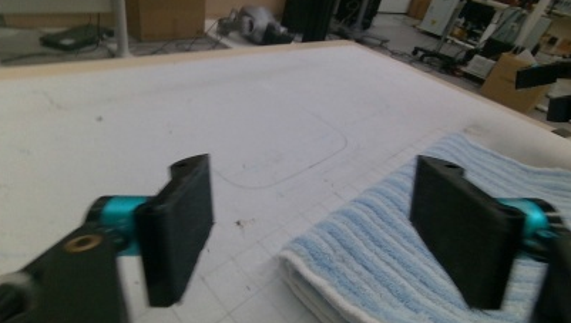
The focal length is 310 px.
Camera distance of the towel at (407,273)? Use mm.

~191 mm.

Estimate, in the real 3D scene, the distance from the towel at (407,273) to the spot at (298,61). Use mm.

~366 mm.

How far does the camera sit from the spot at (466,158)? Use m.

~0.331 m.

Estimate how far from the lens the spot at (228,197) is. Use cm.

~21.2 cm.

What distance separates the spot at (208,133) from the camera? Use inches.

~10.6 in.

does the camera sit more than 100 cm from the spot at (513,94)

Yes.

